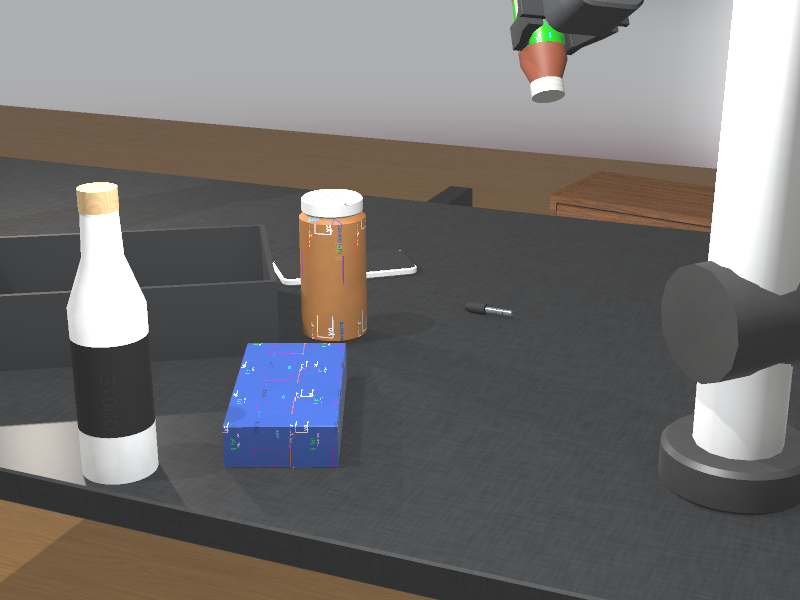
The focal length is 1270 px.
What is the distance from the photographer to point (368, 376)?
1196 mm

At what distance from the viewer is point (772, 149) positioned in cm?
87.3

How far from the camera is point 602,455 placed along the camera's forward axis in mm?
1040

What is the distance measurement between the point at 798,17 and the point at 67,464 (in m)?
0.647

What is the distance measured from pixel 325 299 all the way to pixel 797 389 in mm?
453

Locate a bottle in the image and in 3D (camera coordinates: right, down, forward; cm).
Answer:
(544,62), at (12.8, -21.1, 113.3)

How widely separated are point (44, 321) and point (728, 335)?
2.106 ft

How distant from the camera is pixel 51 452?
1048mm

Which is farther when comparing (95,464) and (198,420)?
(198,420)

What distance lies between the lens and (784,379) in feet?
3.091

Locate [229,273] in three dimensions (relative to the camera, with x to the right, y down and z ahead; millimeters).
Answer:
(-190, -29, 1418)

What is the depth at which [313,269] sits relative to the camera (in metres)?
1.246

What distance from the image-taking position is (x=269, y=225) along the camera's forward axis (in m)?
1.674

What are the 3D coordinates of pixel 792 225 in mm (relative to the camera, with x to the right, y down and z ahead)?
(275, -52, 894)

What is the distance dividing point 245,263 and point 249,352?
0.914ft

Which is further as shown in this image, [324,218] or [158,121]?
[158,121]

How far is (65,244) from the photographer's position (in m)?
1.378

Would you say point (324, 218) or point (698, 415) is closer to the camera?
point (698, 415)
